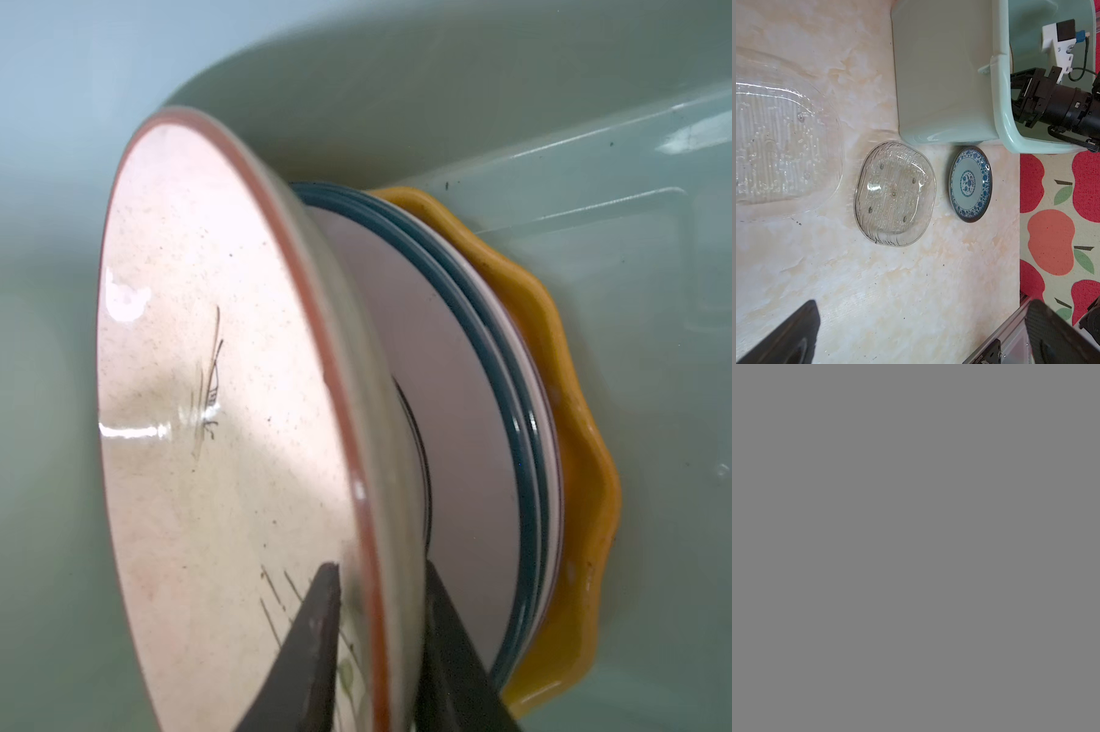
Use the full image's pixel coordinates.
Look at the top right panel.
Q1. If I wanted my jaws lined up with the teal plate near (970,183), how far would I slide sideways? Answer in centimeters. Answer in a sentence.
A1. The left-right offset of the teal plate near (970,183) with respect to the end effector is 10.7cm right.

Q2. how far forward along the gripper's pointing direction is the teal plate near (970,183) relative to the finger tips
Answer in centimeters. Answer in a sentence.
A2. The forward offset of the teal plate near (970,183) from the gripper's fingertips along the gripper's axis is 36.2cm.

